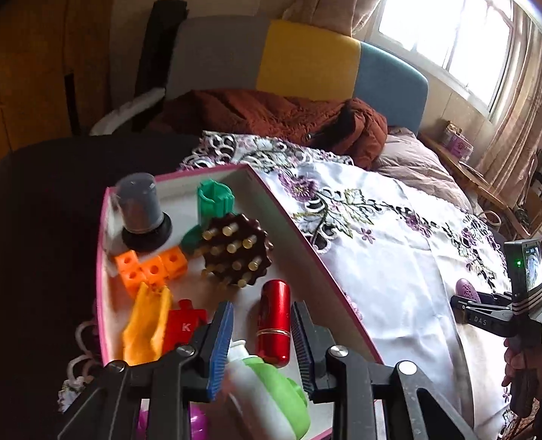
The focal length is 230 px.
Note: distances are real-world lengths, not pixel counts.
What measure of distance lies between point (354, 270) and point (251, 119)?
0.524m

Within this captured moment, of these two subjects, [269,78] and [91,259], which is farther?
[269,78]

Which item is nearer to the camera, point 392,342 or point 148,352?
point 148,352

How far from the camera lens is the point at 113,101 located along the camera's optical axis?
1.015 meters

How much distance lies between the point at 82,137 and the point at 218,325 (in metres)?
0.573

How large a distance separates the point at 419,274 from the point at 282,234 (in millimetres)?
204

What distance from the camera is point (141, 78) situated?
0.798 m

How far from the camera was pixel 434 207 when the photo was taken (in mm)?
442

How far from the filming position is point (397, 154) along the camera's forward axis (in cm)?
64.1

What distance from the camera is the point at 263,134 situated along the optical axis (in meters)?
0.577

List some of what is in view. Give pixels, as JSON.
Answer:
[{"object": "pink-rimmed box", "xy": [304, 238]}]

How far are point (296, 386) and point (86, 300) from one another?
19.5 cm

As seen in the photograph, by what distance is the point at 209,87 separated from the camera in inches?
31.45

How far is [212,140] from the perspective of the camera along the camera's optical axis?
14.33 inches

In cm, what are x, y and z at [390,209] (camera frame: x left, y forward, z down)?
(-20.7, 36.8, -2.3)

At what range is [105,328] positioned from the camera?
0.125m

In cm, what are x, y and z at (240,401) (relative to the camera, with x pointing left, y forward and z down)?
(1.5, 9.4, 9.4)

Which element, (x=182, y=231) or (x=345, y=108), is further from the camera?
(x=345, y=108)
